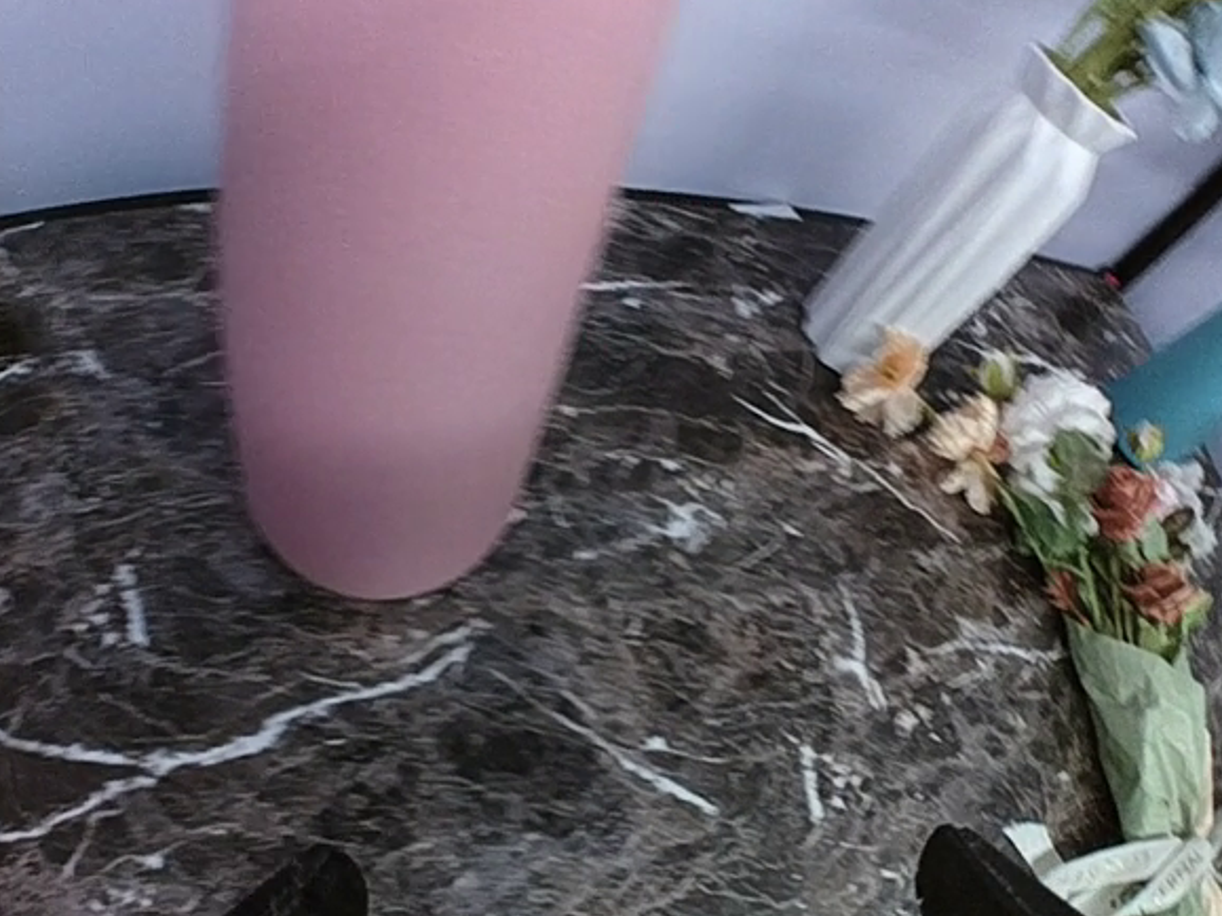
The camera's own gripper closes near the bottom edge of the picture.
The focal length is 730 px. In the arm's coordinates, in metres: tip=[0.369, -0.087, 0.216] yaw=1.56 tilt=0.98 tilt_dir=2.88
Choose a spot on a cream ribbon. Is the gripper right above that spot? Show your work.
Cream ribbon: at (1140, 879)
Going straight down, the gripper lands at: (468, 876)
Error right in the picture ≈ 0.389 m
Error up in the picture ≈ -0.043 m
Picture right, in the arm's axes = (cos(yaw), sin(yaw)) = (cos(1.56), sin(1.56)) = (0.011, 1.000)
Picture up, in the arm's axes = (-sin(yaw), cos(yaw)) = (-1.000, 0.011)
Move = error right · picture right + error up · picture up = 0.389 · (0.011, 1.000) + (-0.043) · (-1.000, 0.011) = (0.047, 0.389) m
New position = tip + move = (0.369, -0.087) + (0.047, 0.389) = (0.416, 0.302) m
Length of the move = √(0.047² + 0.389²) = 0.392 m
Lined up (within 0.02 m)? 0.392 ≥ 0.02, so no
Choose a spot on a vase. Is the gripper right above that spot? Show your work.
Vase: at (995, 188)
Going straight down, the gripper lands at: (468, 876)
Error right in the picture ≈ 0.215 m
Error up in the picture ≈ 0.303 m
Picture right, in the arm's axes = (cos(yaw), sin(yaw)) = (cos(1.56), sin(1.56)) = (0.011, 1.000)
Picture up, in the arm's axes = (-sin(yaw), cos(yaw)) = (-1.000, 0.011)
Move = error right · picture right + error up · picture up = 0.215 · (0.011, 1.000) + 0.303 · (-1.000, 0.011) = (-0.301, 0.218) m
New position = tip + move = (0.369, -0.087) + (-0.301, 0.218) = (0.068, 0.131) m
Length of the move = √((-0.301)² + 0.218²) = 0.372 m
Lined up (within 0.02 m)? 0.372 ≥ 0.02, so no
